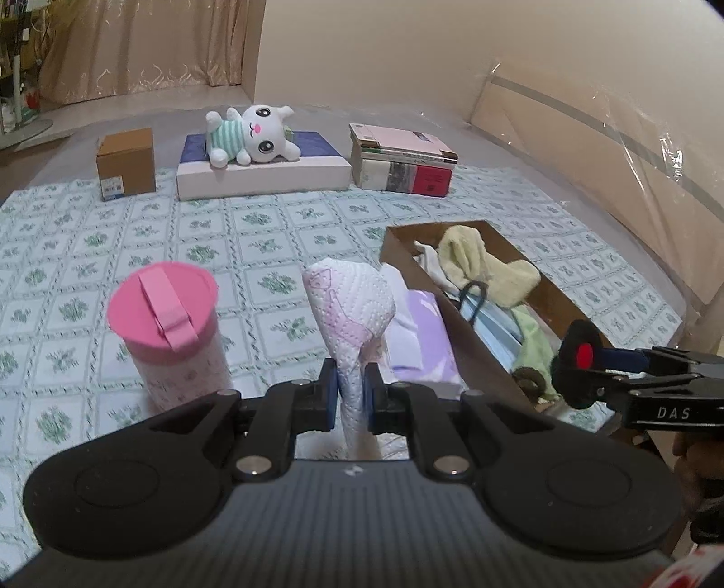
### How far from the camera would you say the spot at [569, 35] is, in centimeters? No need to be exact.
I'd estimate 103cm.

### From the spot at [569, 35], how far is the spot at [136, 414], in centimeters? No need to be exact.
Straight line: 199cm.

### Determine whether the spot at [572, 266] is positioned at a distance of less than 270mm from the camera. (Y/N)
N

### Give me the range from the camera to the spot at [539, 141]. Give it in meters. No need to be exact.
Its depth is about 1.35m.

